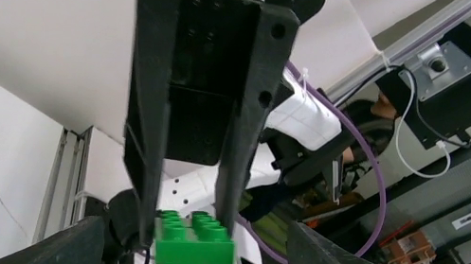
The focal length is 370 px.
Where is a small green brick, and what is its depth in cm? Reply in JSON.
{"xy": [195, 241], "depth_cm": 14.4}
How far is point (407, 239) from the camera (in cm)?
412.9
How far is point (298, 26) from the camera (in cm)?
18.1
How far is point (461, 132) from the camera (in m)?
0.677
